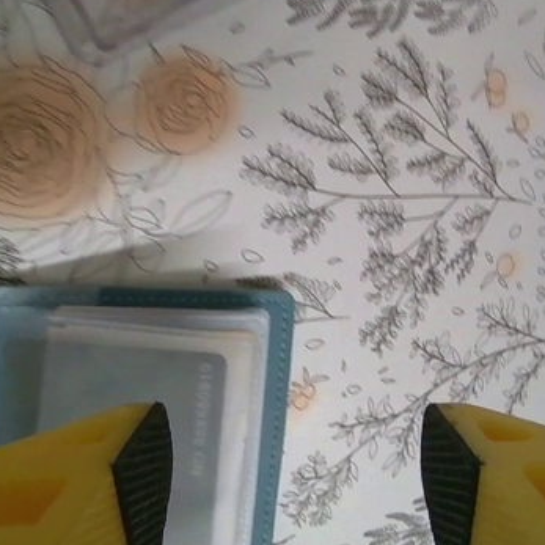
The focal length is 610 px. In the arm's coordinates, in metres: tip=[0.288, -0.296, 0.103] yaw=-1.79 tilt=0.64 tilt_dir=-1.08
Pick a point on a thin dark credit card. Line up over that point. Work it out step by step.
Thin dark credit card: at (88, 377)
Spot straight below the gripper: (163, 334)
Error right in the image ≈ -0.018 m
Error up in the image ≈ -0.009 m
Image right, in the arm's axes = (cos(yaw), sin(yaw)) = (cos(-1.79), sin(-1.79)) = (-0.217, -0.976)
Image up, in the arm's axes = (-sin(yaw), cos(yaw)) = (0.976, -0.217)
Move = error right × image right + error up × image up = -0.018 × (-0.217, -0.976) + (-0.009) × (0.976, -0.217) = (-0.005, 0.020) m
Goal = tip + move = (0.288, -0.296) + (-0.005, 0.020) = (0.283, -0.276) m
Distance to move = √((-0.005)² + 0.020²) = 0.021 m
Lined up before the move (within 0.02 m)? 0.021 ≥ 0.02, so no
